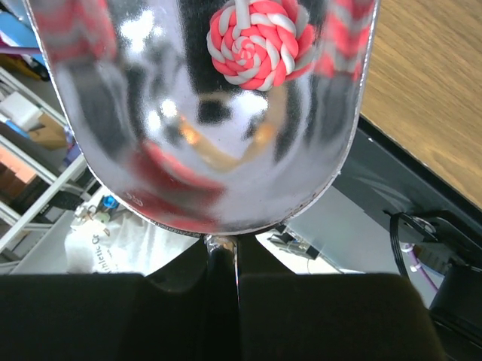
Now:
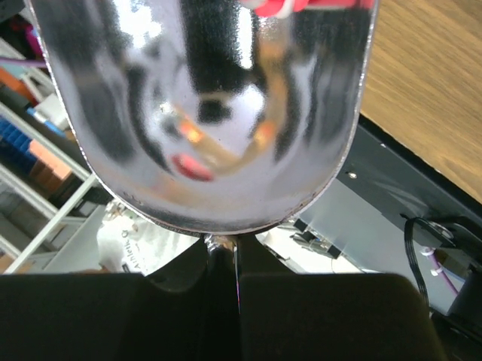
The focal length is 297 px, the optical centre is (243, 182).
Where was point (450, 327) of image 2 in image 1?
[435, 320]
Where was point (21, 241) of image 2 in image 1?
out of view
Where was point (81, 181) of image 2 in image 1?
[48, 185]
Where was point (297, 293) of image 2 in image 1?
on the gripper
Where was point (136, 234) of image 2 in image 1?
[108, 239]
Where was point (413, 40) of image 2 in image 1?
[411, 26]
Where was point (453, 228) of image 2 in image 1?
[436, 222]
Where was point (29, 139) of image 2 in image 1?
out of view
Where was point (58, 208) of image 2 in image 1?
[20, 214]
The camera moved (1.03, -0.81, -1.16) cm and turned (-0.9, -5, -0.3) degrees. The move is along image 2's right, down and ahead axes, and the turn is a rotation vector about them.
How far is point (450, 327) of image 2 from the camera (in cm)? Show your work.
Same point in image 1: (435, 320)
Lens distortion: small
Without the rotation = (435, 320) rotated by (0.9, 5, 0.3) degrees = (472, 324)
Shift in x = 472 - 450 = 22 px
Pixels from centre = 472 - 243 = 229 px
Depth = (focal length * move right - pixels from centre * move ahead) / shift = (297 * 1.03 - 229 * (-1.16)) / 22 = (305.91 - (-265.64)) / 22 = 571.55 / 22 = 26.0 cm
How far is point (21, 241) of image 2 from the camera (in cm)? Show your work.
Same point in image 1: out of view, so can't triangulate
Depth: about 178.9 cm
